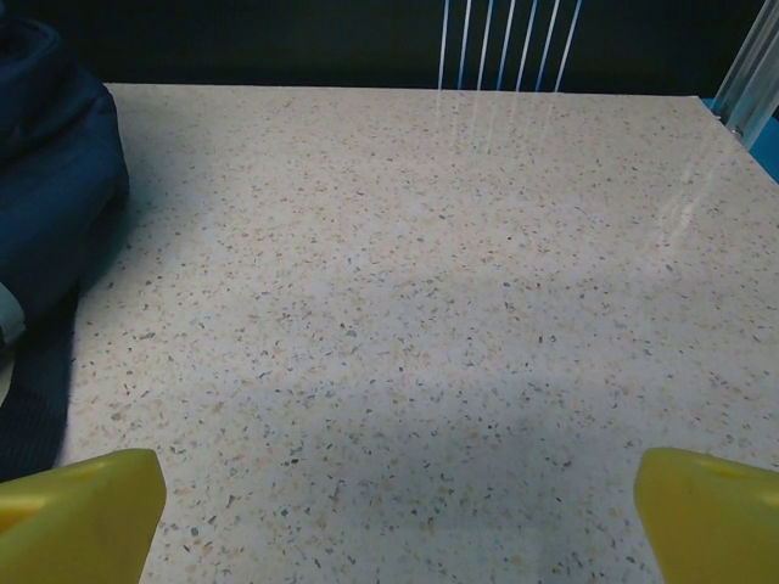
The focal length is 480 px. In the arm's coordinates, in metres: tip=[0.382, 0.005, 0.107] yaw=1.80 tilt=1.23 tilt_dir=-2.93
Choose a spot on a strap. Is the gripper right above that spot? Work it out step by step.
Strap: pixel (31, 408)
Spot straight below the gripper: below the picture
Gap right in the picture ≈ -0.154 m
Gap up in the picture ≈ 0.067 m
Picture right, in the arm's axes = (cos(yaw), sin(yaw)) = (cos(1.80), sin(1.80)) = (-0.227, 0.974)
Picture up, in the arm's axes = (-sin(yaw), cos(yaw)) = (-0.974, -0.227)
Move = gap right · picture right + gap up · picture up = -0.154 · (-0.227, 0.974) + 0.067 · (-0.974, -0.227) = (-0.030, -0.165) m
Goal = tip + move = (0.382, 0.005) + (-0.030, -0.165) = (0.352, -0.160) m
Length of the move = √((-0.030)² + (-0.165)²) = 0.168 m
Lined up (within 0.02 m)? 0.168 ≥ 0.02, so no
